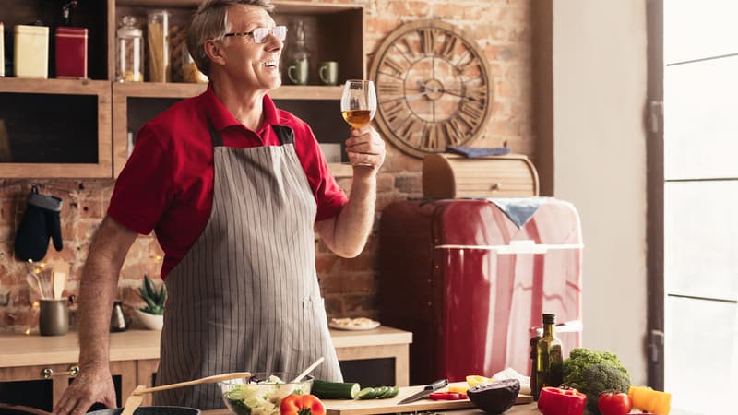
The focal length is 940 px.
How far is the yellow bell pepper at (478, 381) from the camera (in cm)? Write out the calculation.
Endpoints: (467, 385), (494, 380)
Actual size ~ 6.8 cm
Size in pixels = sqrt((494 - 467)**2 + (385 - 380)**2) = 27 px
Depth = focal length * actual size / size in pixels = 940 * 6.8 / 27 = 236.7 cm
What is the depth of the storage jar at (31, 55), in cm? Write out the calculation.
Endpoints: (32, 25), (30, 78)
Actual size ~ 21.9 cm
Size in pixels = sqrt((32 - 30)**2 + (78 - 25)**2) = 53 px
Depth = focal length * actual size / size in pixels = 940 * 21.9 / 53 = 388.4 cm
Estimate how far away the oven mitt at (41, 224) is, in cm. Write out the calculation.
Endpoints: (35, 185), (35, 262)
Actual size ~ 33.8 cm
Size in pixels = 262 - 185 = 77 px
Depth = focal length * actual size / size in pixels = 940 * 33.8 / 77 = 412.6 cm
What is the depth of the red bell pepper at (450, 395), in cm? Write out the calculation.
Endpoints: (428, 396), (467, 396)
Actual size ~ 8.9 cm
Size in pixels = 467 - 428 = 39 px
Depth = focal length * actual size / size in pixels = 940 * 8.9 / 39 = 214.5 cm
